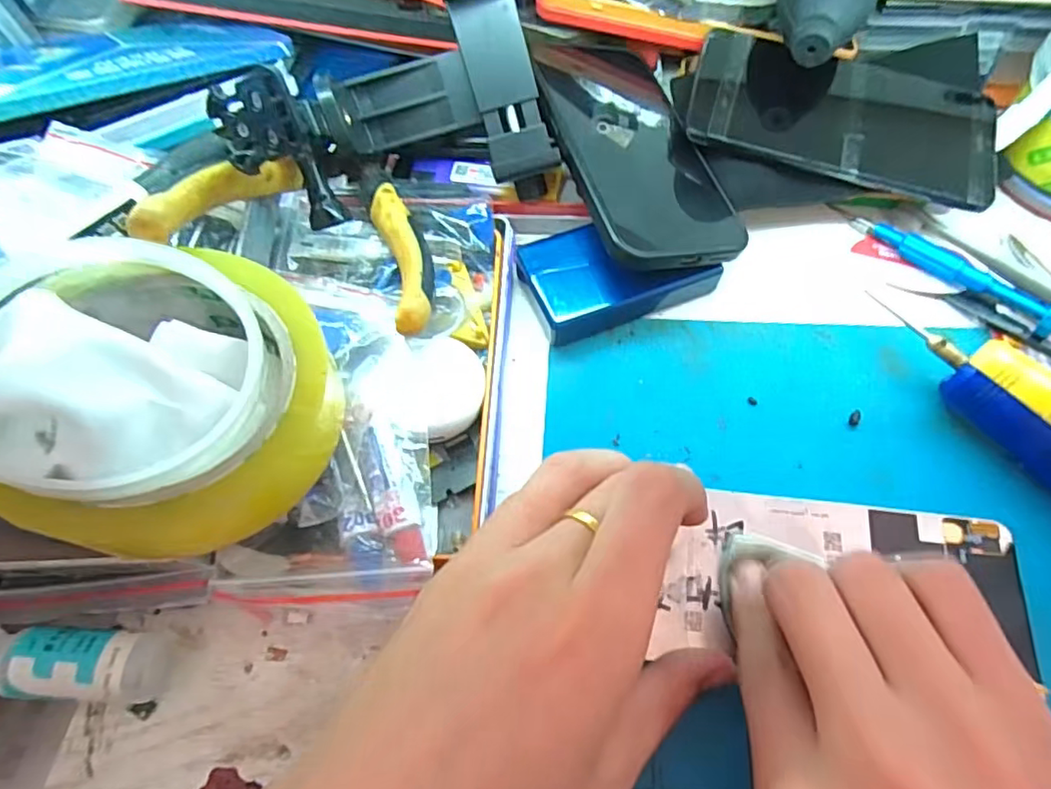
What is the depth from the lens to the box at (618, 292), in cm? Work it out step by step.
Edge pixels: (545, 324), (721, 265)
Physical size parallel to the image plane ≈ 8.9 cm
Size in pixels = √((721 − 545)² + (324 − 265)²) = 186 px
Focal length ≈ 590 px
Distance = focal length × physical size ÷ size in pixels = 590 × 8.9 ÷ 186 = 28.2 cm
